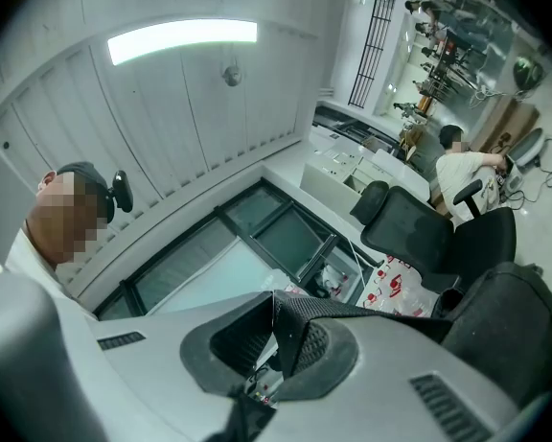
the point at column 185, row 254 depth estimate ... 1.74 m
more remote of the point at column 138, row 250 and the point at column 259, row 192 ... The point at column 259, row 192
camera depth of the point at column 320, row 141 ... 2.81 m
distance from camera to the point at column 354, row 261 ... 2.03 m
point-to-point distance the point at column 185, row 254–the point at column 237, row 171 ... 1.38 m
